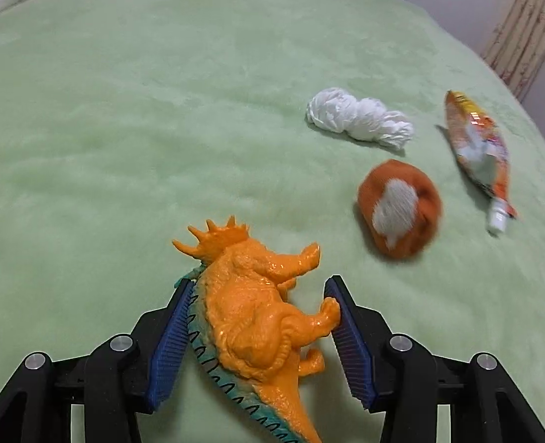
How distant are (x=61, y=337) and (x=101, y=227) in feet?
0.21

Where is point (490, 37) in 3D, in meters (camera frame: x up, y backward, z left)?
(1.194, -1.358, -1.463)

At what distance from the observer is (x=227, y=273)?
108mm

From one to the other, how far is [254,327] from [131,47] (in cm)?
36.0

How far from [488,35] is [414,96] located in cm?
199.2

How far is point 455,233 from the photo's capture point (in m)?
0.19

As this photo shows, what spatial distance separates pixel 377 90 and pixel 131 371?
0.35 metres

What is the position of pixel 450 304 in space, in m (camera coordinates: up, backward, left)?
(-0.050, -0.156, -0.106)

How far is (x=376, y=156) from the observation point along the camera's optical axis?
23.2cm

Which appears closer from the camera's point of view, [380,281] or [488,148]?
[380,281]

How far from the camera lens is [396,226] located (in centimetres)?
15.5

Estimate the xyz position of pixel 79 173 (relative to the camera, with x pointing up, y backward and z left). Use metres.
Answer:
(0.030, -0.168, 0.125)

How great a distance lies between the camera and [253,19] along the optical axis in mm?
418

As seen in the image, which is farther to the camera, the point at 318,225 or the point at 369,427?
the point at 318,225

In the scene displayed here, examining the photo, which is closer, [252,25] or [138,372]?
[138,372]

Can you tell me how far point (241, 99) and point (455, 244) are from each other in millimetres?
207

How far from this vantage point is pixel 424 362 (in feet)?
0.23

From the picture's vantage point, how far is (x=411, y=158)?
0.24 meters

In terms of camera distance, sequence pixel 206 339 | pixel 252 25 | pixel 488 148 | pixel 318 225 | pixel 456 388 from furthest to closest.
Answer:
pixel 252 25
pixel 488 148
pixel 318 225
pixel 206 339
pixel 456 388

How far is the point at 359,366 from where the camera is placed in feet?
0.25

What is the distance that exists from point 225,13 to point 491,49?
2.00 meters

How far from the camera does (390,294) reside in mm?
155

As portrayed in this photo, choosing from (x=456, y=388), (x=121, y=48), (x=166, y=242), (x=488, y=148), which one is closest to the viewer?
(x=456, y=388)
